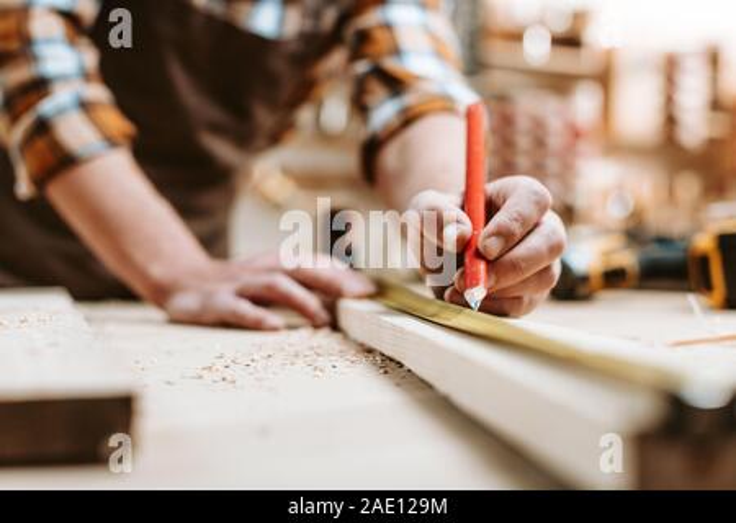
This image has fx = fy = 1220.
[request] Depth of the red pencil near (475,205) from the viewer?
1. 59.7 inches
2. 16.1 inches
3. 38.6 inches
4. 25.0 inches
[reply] 3. 38.6 inches
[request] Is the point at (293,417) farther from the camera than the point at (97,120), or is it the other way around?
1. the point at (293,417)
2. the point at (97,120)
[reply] 2. the point at (97,120)
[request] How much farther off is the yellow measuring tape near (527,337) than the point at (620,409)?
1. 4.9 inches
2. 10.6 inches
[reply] 1. 4.9 inches
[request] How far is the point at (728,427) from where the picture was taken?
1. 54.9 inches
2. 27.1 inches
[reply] 2. 27.1 inches
